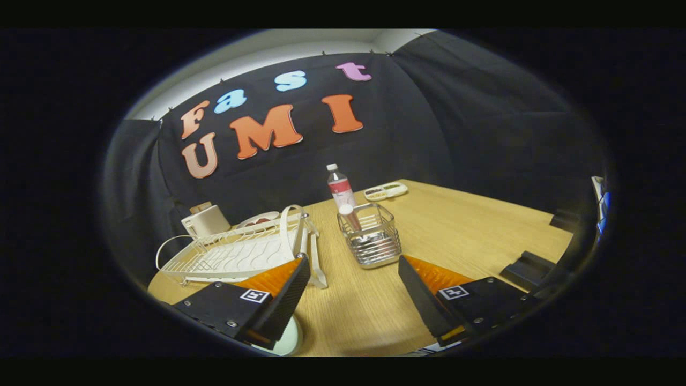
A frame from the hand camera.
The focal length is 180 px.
Input: Need depth of the compartment tray at (386,191) from the camera. Answer in cm.
Output: The compartment tray at (386,191) lies at roughly 62 cm from the camera.
Input: Let me know the depth of the white box at (206,221). Answer in cm.
Output: The distance from the camera to the white box at (206,221) is 53 cm.
Input: If you measured from the camera, would the white dish rack at (236,252) or pixel (438,112) be closer?
Output: Looking at the white dish rack at (236,252) and pixel (438,112), the camera sits closer to the white dish rack at (236,252).
Input: How far is the compartment tray at (386,191) located from the red label at (340,187)? Answer in cm.
Output: The direct distance between the compartment tray at (386,191) and the red label at (340,187) works out to 20 cm.
Input: Which of pixel (382,74) or the red label at (340,187) is the shorter distance from the camera?
Output: Of the red label at (340,187) and pixel (382,74), the one nearer the lens is the red label at (340,187).
